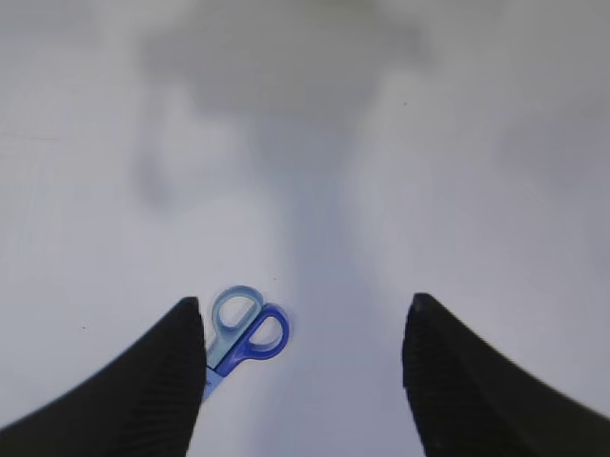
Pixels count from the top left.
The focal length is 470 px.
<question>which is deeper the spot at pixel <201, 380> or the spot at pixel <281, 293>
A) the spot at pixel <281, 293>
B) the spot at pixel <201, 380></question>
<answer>A) the spot at pixel <281, 293></answer>
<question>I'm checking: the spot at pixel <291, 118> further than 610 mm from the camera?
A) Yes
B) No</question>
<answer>B) No</answer>
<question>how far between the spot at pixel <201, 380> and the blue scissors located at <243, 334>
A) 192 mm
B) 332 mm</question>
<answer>A) 192 mm</answer>
